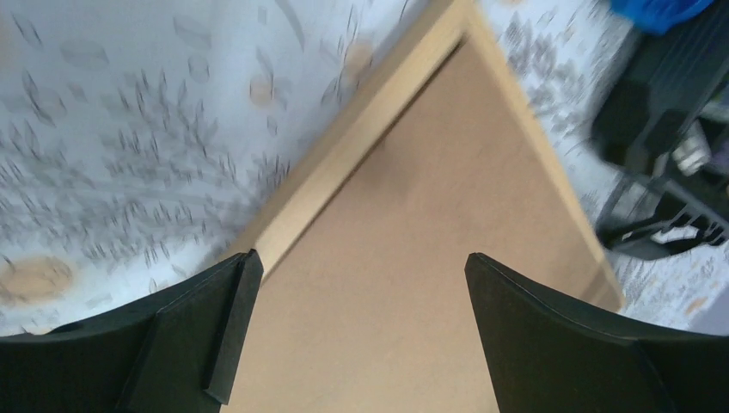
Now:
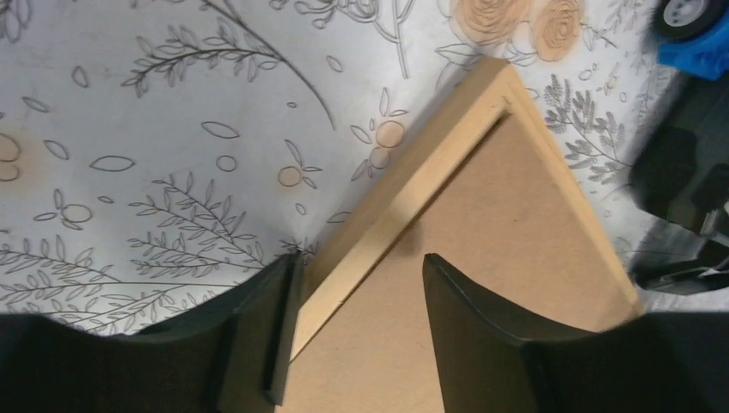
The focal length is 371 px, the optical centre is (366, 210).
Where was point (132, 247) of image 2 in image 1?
[103, 145]
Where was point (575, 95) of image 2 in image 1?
[537, 37]
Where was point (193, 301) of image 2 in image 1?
[165, 212]
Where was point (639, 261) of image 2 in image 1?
[603, 221]
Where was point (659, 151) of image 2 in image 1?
[617, 102]
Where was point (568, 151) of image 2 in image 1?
[532, 95]
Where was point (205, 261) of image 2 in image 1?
[177, 169]
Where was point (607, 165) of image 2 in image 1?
[570, 116]
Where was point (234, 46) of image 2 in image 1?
out of view
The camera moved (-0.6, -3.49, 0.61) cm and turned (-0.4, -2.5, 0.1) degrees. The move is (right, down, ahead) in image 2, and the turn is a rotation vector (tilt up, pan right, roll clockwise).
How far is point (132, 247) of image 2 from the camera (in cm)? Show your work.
In image 1: (103, 145)
Lens distortion: small
Without the rotation = (103, 145) rotated by (0.4, 2.5, -0.1) degrees = (126, 145)
Parallax in y = 145 - 247 = -102 px
Pixels from centre = 145 - 210 = -65 px
Depth = (focal length * move down - pixels from centre * move ahead) / parallax = (371 * (-3.49) - (-65) * 0.61) / (-102) = (-1294.79 - (-39.65)) / (-102) = -1255.14 / (-102) = 12.3 cm
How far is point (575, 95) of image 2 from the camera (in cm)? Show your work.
In image 1: (537, 37)
Lens distortion: small
Without the rotation = (537, 37) rotated by (0.4, 2.5, -0.1) degrees = (557, 30)
Parallax in y = 30 - 95 = -65 px
Pixels from centre = 30 - 210 = -180 px
Depth = (focal length * move down - pixels from centre * move ahead) / parallax = (371 * (-3.49) - (-180) * 0.61) / (-65) = (-1294.79 - (-109.8)) / (-65) = -1184.99 / (-65) = 18.2 cm
